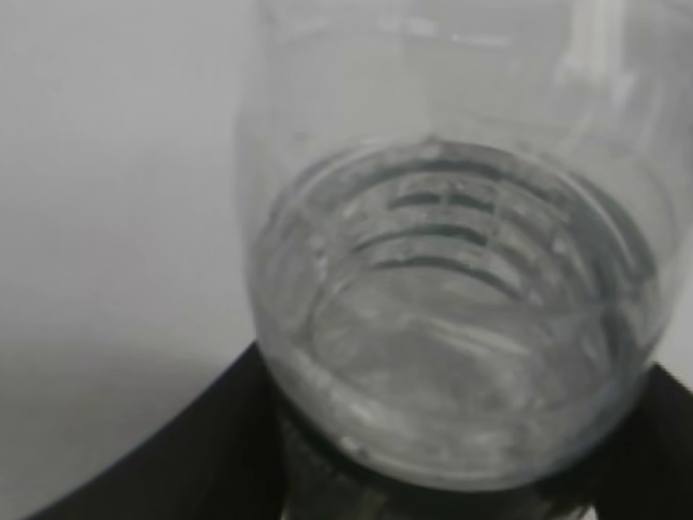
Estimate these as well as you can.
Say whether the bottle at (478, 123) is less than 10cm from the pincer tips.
No.
